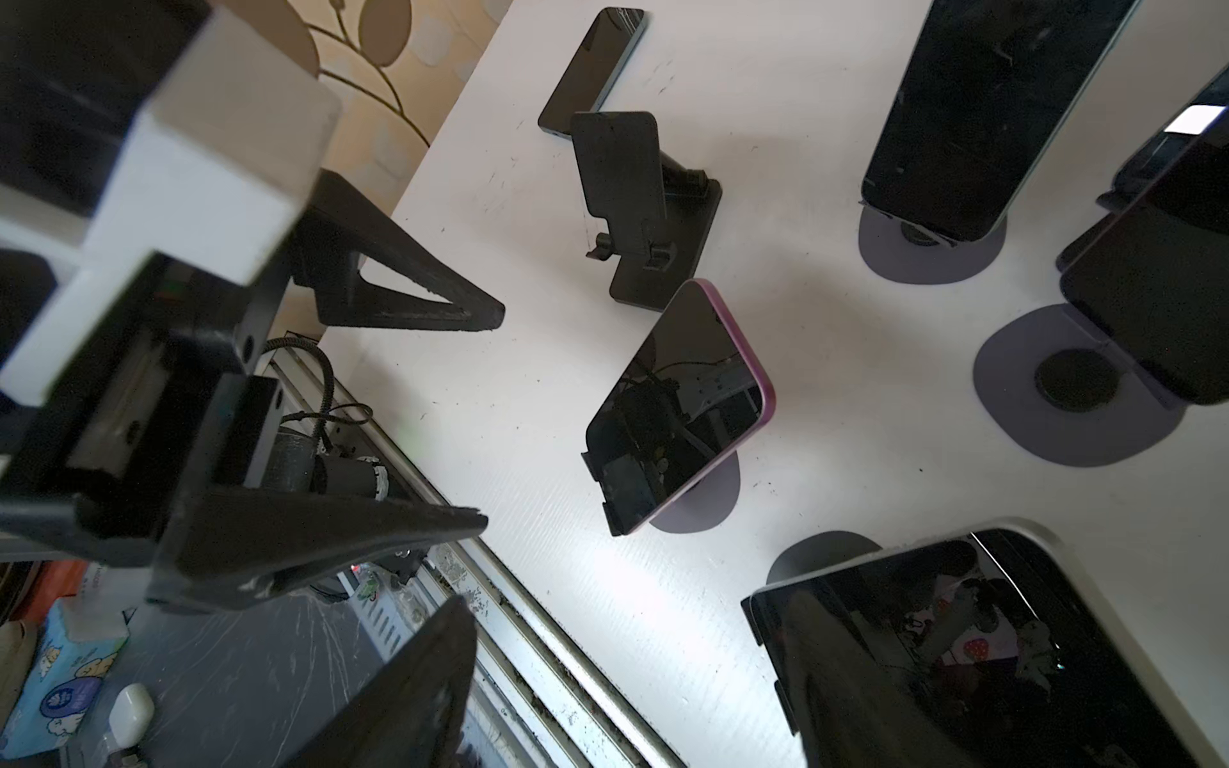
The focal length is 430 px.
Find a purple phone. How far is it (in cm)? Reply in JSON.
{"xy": [693, 398], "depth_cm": 20.0}
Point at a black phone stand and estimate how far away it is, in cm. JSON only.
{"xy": [655, 201], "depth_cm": 29.1}
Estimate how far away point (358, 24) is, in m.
0.523
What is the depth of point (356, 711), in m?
0.065
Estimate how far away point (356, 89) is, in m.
0.549
